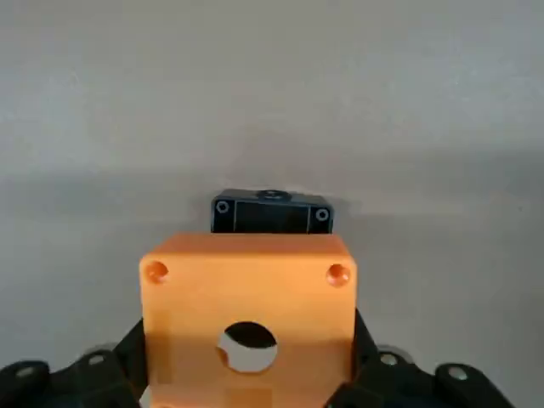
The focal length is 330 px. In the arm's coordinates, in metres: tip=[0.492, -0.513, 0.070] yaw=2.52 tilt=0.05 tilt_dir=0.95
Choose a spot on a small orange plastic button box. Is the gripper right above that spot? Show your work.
Small orange plastic button box: at (287, 285)
Spot straight below the gripper: (256, 315)
Error right in the image ≈ 0.014 m
Error up in the image ≈ 0.032 m
Image right, in the arm's axes = (cos(yaw), sin(yaw)) = (cos(2.52), sin(2.52)) = (-0.813, 0.582)
Image up, in the arm's axes = (-sin(yaw), cos(yaw)) = (-0.582, -0.813)
Move = error right * image right + error up * image up = 0.014 * (-0.813, 0.582) + 0.032 * (-0.582, -0.813) = (-0.030, -0.018) m
New position = tip + move = (0.492, -0.513) + (-0.030, -0.018) = (0.462, -0.531) m
Distance to move = sqrt((-0.030)^2 + (-0.018)^2) = 0.035 m
Lined up (within 0.02 m)? 0.035 >= 0.02, so no
